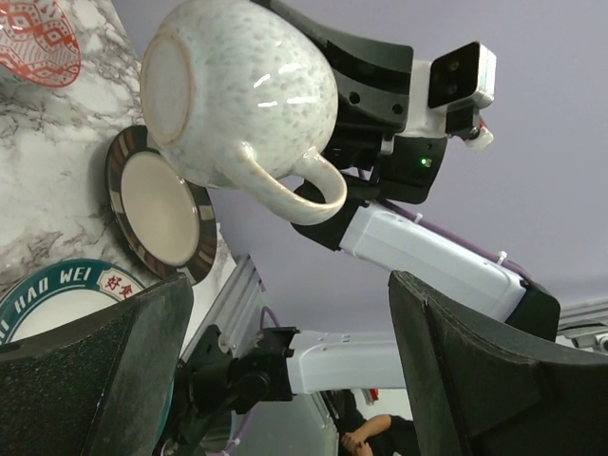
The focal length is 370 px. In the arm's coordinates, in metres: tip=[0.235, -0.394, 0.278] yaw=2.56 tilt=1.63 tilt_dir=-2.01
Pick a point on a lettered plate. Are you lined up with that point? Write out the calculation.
Lettered plate: pixel (72, 289)
Going straight down, the gripper lands: left of the picture
Error right in the picture ≈ 0.061 m
Error up in the picture ≈ 0.120 m
Picture right, in the arm's axes = (cos(yaw), sin(yaw)) = (cos(2.56), sin(2.56)) = (-0.836, 0.549)
Picture up, in the arm's axes = (-sin(yaw), cos(yaw)) = (-0.549, -0.836)
Move = error right * picture right + error up * picture up = 0.061 * (-0.836, 0.549) + 0.120 * (-0.549, -0.836) = (-0.117, -0.067) m
Goal = tip + move = (0.235, -0.394) + (-0.117, -0.067) = (0.118, -0.461) m
Length of the move = sqrt((-0.117)^2 + (-0.067)^2) = 0.135 m
Lined up (within 0.02 m)? 0.135 >= 0.02, so no
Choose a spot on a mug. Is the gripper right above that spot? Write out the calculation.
Mug: pixel (239, 90)
Going straight down, the gripper lands: left of the picture
Error right in the picture ≈ -0.057 m (as if seen from straight overhead; perspective puts the point's pixel right of the landing spot)
Error up in the picture ≈ 0.061 m
Picture right, in the arm's axes = (cos(yaw), sin(yaw)) = (cos(2.56), sin(2.56)) = (-0.836, 0.549)
Picture up, in the arm's axes = (-sin(yaw), cos(yaw)) = (-0.549, -0.836)
Move = error right * picture right + error up * picture up = -0.057 * (-0.836, 0.549) + 0.061 * (-0.549, -0.836) = (0.014, -0.082) m
Goal = tip + move = (0.235, -0.394) + (0.014, -0.082) = (0.249, -0.476) m
Length of the move = sqrt(0.014^2 + (-0.082)^2) = 0.083 m
Lined up (within 0.02 m)? 0.083 >= 0.02, so no
